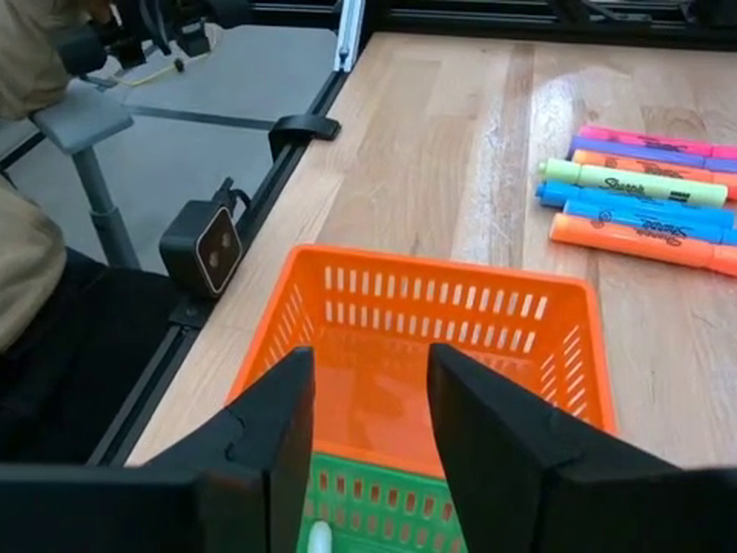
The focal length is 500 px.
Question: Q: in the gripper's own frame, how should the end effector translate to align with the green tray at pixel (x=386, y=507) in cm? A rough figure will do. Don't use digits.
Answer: Two centimetres to the right, then ten centimetres down

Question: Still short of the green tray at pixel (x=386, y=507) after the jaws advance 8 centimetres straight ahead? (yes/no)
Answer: No

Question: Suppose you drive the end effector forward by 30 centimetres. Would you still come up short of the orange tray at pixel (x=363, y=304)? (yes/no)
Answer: No

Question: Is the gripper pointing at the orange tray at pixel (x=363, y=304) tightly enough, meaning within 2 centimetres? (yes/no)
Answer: No

